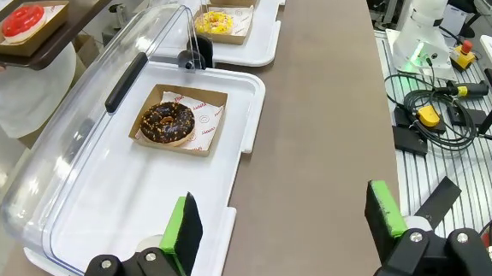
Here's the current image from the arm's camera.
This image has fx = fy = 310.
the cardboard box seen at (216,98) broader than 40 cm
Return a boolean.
False
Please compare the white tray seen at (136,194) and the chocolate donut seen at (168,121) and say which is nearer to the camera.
white tray
